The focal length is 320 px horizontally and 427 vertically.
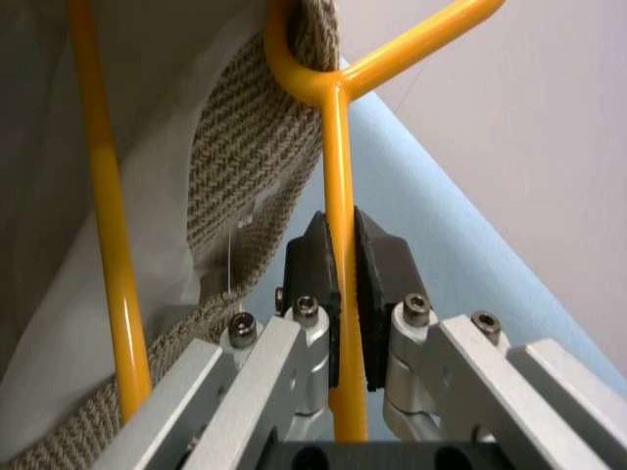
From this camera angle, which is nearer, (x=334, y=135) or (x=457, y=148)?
(x=334, y=135)

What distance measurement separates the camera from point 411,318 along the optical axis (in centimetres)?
8.6

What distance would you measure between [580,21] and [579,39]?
19 mm

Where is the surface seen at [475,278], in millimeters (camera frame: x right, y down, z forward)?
(232, 44, 444)

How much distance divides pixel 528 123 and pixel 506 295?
0.728ft

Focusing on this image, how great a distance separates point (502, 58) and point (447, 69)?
0.275ft

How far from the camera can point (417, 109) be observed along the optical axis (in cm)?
58.7

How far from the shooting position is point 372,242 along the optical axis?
0.112m

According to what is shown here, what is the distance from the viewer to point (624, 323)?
0.459m

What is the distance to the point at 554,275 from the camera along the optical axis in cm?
49.6

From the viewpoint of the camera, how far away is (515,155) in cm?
51.4

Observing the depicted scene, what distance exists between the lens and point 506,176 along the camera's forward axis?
0.522m

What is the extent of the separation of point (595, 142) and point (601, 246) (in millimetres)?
115

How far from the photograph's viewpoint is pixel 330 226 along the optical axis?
0.124m

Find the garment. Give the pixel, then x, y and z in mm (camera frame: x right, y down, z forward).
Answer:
[257,186], at (-29, -21, 173)

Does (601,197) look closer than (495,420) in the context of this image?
No

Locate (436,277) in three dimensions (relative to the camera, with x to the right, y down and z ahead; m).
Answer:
(0.182, 0.044, 0.458)

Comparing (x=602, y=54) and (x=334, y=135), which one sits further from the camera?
(x=602, y=54)

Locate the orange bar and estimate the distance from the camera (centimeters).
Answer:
(338, 197), 12.6 centimeters
